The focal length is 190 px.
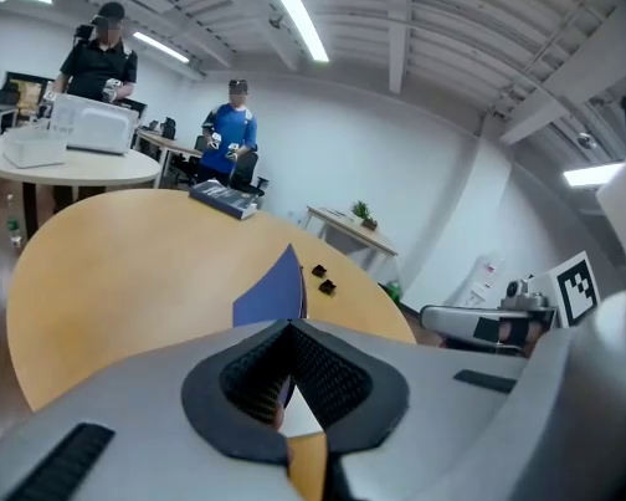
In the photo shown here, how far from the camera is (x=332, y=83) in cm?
226.9

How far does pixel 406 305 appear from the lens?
2547mm

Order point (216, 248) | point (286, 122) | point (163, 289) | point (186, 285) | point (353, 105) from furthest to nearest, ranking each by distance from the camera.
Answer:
point (286, 122), point (353, 105), point (216, 248), point (186, 285), point (163, 289)

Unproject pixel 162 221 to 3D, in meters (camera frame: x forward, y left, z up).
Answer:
(0.406, 0.404, 0.069)

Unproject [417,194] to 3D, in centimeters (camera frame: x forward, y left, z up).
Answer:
(239.7, -147.0, 73.8)

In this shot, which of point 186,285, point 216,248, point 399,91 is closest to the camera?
point 186,285

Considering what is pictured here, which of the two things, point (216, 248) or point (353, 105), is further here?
point (353, 105)

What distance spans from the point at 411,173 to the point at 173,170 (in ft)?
14.011

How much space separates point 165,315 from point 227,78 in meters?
4.750

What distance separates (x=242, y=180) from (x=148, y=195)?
270.4 centimetres

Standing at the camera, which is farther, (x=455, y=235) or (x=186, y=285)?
(x=455, y=235)

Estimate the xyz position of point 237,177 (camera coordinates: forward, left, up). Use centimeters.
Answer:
(272.4, 120.6, 118.2)

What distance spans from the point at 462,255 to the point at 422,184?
1081 mm

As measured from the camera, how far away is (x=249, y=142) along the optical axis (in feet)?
5.376

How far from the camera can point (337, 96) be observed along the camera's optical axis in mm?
2343

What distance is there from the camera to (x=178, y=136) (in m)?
3.430

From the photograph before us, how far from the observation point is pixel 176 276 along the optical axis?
0.293m

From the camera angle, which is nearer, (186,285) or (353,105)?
(186,285)

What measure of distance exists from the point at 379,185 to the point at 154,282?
2.759 meters

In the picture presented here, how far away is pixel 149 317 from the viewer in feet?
0.660

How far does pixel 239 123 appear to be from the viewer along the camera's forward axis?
1502 millimetres

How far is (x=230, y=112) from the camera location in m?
1.432

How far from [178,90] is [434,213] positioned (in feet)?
20.224
